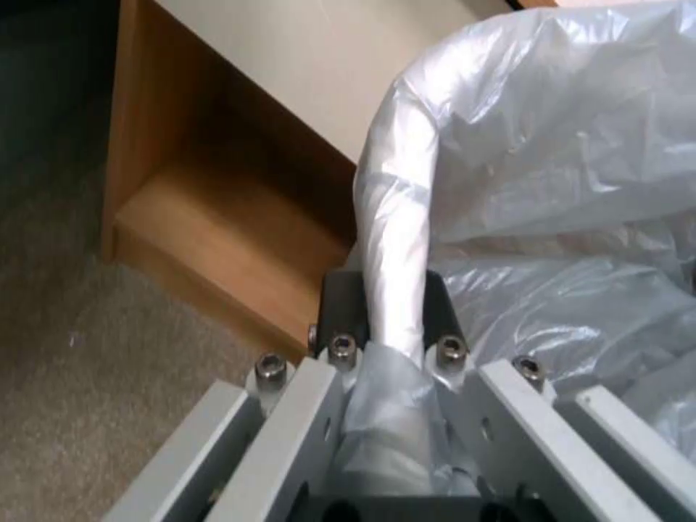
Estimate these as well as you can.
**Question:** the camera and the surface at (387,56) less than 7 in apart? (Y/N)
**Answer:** N

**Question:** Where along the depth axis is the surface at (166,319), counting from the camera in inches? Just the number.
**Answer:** 18.4

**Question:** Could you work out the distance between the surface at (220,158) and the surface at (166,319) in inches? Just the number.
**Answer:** 8.7

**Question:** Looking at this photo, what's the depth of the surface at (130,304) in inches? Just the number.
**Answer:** 17.8

